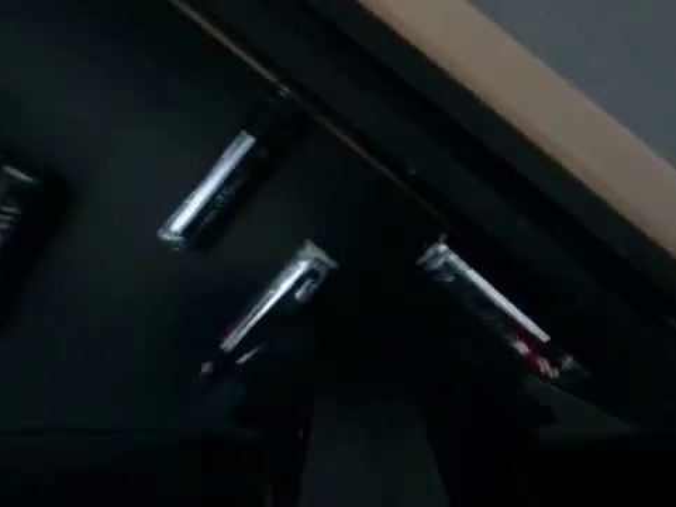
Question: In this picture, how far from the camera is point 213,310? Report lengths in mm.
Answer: 111 mm from the camera.

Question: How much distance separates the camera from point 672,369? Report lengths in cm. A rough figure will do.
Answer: Around 9 cm.

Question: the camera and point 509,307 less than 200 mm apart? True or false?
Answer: true

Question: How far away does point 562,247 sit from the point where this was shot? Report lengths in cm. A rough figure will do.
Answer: About 9 cm from the camera.

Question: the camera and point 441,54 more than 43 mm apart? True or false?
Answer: true

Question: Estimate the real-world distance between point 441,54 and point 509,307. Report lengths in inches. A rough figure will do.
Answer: Looks like 2 in.

